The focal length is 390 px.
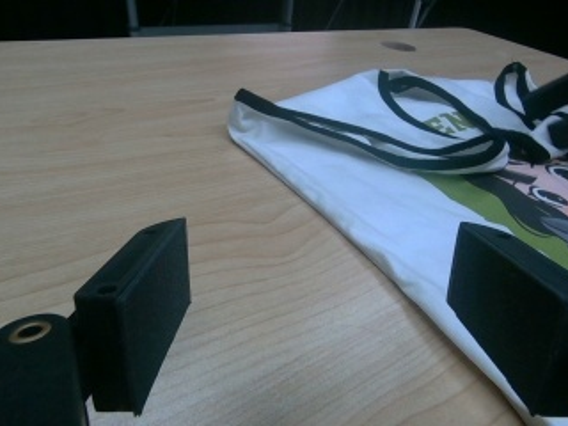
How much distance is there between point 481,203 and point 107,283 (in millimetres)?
222

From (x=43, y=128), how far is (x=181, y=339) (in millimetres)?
197

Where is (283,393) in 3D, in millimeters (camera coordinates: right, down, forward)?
(0, 61, 129)

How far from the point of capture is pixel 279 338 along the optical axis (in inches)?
5.75

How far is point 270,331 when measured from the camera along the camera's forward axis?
149mm

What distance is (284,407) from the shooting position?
0.13 m

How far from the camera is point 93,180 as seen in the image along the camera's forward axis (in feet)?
0.70

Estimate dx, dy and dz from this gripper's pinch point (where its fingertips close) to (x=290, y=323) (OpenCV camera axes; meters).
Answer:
(-0.007, 0.036, 0.038)

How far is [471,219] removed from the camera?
0.709ft

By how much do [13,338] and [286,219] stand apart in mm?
151

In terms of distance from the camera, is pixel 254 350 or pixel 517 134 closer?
pixel 254 350

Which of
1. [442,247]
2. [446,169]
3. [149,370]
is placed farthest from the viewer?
[446,169]

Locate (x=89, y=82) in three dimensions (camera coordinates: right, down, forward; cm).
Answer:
(-16.5, -11.0, 32.4)

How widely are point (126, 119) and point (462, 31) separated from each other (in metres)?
0.62

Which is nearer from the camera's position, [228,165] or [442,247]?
[442,247]

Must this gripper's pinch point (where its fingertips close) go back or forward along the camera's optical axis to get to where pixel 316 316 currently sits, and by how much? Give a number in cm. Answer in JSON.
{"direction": "forward", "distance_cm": 4.2}

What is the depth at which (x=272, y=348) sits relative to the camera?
0.14 metres

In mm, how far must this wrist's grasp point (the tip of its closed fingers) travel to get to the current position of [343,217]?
93

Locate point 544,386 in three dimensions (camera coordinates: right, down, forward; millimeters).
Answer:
(48, 32, 70)

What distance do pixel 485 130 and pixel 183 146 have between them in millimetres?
236

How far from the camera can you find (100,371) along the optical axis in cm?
6.7

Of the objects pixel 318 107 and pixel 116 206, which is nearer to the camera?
pixel 116 206

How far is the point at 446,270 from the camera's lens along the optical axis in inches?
7.10

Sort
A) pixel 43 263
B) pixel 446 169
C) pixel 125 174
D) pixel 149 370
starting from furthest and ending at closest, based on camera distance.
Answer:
1. pixel 446 169
2. pixel 125 174
3. pixel 43 263
4. pixel 149 370

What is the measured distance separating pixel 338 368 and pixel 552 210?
0.18 m

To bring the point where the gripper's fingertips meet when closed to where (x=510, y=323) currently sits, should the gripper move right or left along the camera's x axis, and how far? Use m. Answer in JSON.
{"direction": "right", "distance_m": 0.038}

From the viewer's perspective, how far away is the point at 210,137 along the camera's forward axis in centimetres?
26.7
